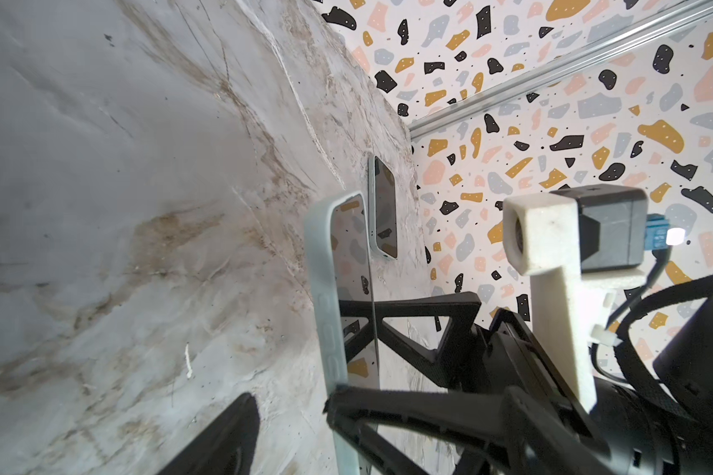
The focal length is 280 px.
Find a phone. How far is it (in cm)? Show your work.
Location: (382, 217)
Edge pixels: (381, 160), (383, 256)
Size in the image = √((383 - 381)² + (256 - 160)²) = 96 px
Physical size ≈ 15.1 cm
Distance from the camera = focal length · physical size / size in the image = 280 · 15.1 / 96 = 44.0 cm
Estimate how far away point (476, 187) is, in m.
0.65
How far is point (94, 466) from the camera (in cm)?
12.8
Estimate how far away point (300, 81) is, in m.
0.32
